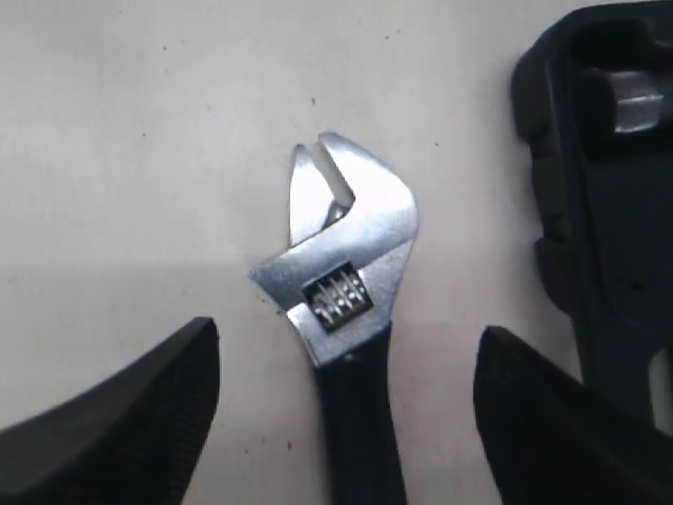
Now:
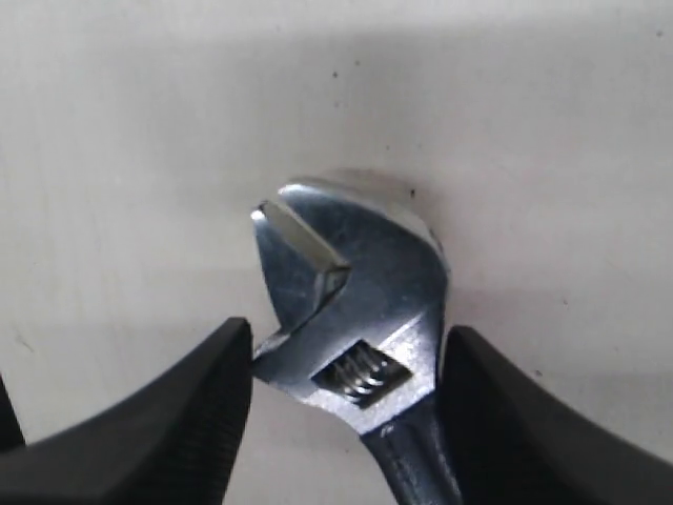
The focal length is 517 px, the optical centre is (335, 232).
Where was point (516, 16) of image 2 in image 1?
[299, 18]
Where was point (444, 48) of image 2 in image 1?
[250, 36]
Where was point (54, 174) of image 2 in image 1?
out of view
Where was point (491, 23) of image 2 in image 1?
[282, 21]
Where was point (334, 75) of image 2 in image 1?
[165, 51]
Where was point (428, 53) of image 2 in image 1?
[238, 39]
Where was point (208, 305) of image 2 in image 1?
[31, 265]
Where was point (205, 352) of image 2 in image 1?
on the gripper
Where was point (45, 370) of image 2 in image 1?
out of view
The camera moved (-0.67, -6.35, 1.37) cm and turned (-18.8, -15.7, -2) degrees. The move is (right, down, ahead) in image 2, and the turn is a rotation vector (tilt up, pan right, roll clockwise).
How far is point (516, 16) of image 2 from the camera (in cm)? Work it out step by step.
Same point in image 1: (299, 18)
Lens distortion: small
Without the rotation = (299, 18) rotated by (18.8, 15.7, 2) degrees = (465, -230)
Parallax in y = -230 − 16 = -246 px
Pixels from centre = -230 − 232 = -462 px
Depth = (focal length × move down − pixels from centre × move ahead) / parallax = (517 × (-6.35) − (-462) × 1.37) / (-246) = (-3282.95 − (-632.94)) / (-246) = -2650.01 / (-246) = 10.8 cm
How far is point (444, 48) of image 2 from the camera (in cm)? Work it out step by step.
Same point in image 1: (250, 36)
Lens distortion: small
Without the rotation = (250, 36) rotated by (18.8, 15.7, 2) degrees = (403, -195)
Parallax in y = -195 − 48 = -243 px
Pixels from centre = -195 − 232 = -427 px
Depth = (focal length × move down − pixels from centre × move ahead) / parallax = (517 × (-6.35) − (-427) × 1.37) / (-243) = (-3282.95 − (-584.99)) / (-243) = -2697.96 / (-243) = 11.1 cm
